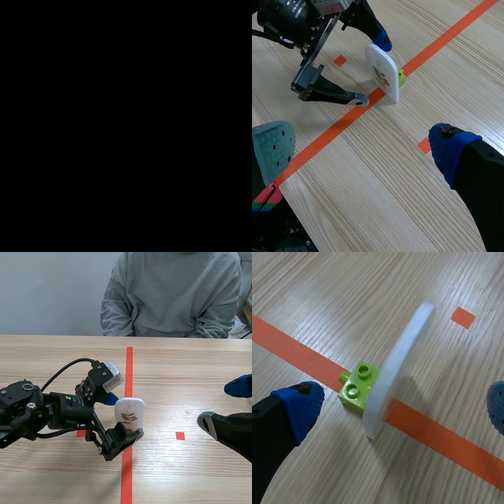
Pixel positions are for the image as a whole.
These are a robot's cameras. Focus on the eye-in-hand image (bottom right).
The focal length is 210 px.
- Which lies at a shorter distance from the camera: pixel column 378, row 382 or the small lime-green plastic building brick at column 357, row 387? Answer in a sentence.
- Pixel column 378, row 382 and the small lime-green plastic building brick at column 357, row 387 differ in depth, and the closer of them is pixel column 378, row 382.
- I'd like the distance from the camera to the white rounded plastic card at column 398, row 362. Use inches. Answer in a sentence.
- From where the picture was taken, the white rounded plastic card at column 398, row 362 is about 3.0 inches away.
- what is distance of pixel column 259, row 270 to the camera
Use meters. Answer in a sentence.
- The camera sees pixel column 259, row 270 at a depth of 0.211 meters.
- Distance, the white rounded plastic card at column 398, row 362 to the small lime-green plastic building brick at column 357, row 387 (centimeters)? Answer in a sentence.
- The straight-line distance between the white rounded plastic card at column 398, row 362 and the small lime-green plastic building brick at column 357, row 387 is 7.8 centimeters.
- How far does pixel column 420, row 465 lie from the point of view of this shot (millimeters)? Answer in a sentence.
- In camera coordinates, pixel column 420, row 465 has a depth of 151 millimeters.
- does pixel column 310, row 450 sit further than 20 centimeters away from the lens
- Nope
